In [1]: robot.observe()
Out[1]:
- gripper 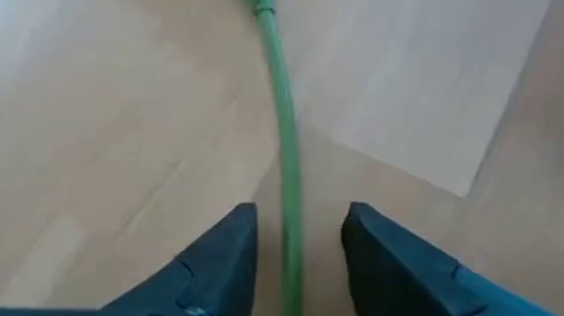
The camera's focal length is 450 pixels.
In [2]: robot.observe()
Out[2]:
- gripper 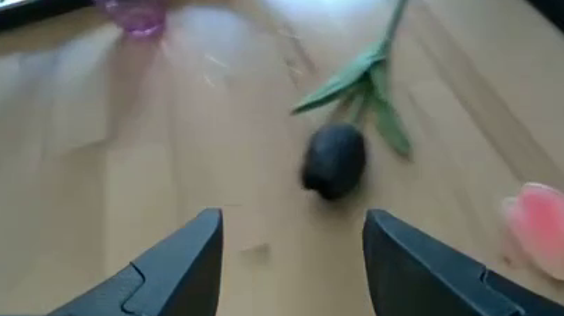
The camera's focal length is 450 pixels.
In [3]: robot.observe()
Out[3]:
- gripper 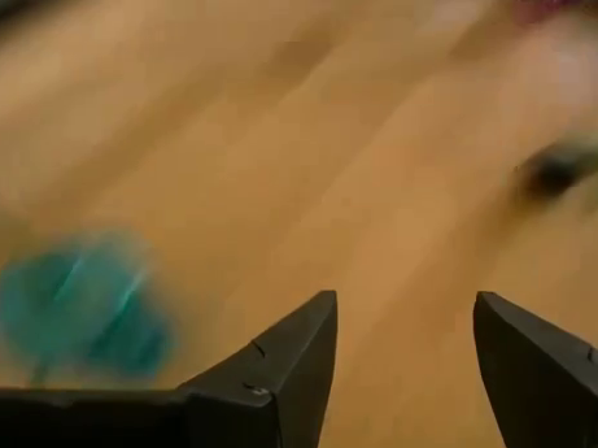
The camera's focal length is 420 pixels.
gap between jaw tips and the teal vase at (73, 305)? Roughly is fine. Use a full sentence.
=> The teal vase at (73, 305) lies roughly 168 mm from the fingertips.
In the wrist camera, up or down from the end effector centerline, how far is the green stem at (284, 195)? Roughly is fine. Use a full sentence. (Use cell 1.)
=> In the gripper frame, the vertical correction needed to align with the green stem at (284, 195) is 4 mm up.
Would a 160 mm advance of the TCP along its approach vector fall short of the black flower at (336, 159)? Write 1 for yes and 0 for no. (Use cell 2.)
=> 0
